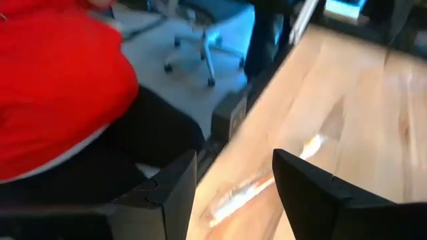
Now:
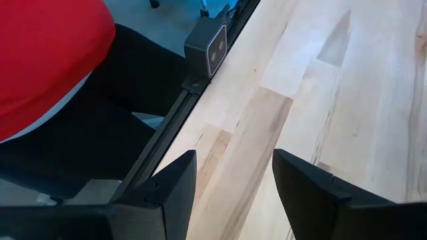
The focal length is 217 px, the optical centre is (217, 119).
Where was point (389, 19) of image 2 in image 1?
[376, 106]
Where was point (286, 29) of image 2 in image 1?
[292, 106]
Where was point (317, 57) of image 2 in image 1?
[319, 130]
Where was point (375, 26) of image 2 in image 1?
[365, 110]
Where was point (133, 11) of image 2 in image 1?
[147, 73]
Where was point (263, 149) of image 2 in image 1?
[275, 209]
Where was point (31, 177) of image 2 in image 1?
hidden
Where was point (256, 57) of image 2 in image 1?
[268, 126]
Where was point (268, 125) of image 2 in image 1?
hidden
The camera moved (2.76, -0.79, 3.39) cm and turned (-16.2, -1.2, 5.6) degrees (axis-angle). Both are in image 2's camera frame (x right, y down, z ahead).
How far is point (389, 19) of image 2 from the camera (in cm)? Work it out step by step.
Same point in image 1: (376, 106)
Lens distortion: small
Corrected for the turn = (376, 106) rotated by (16.2, 1.2, -5.6) degrees = (390, 23)
Disparity in y = 23 - 19 = 4 px, too small to triangulate
Estimated depth ≈ 29.9 cm
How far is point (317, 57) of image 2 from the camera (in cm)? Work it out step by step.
Same point in image 1: (319, 130)
Lens distortion: small
Corrected for the turn = (319, 130) rotated by (16.2, 1.2, -5.6) degrees = (326, 57)
Disparity in x = 326 - 317 = 9 px, too small to triangulate
Estimated depth ≈ 26.8 cm
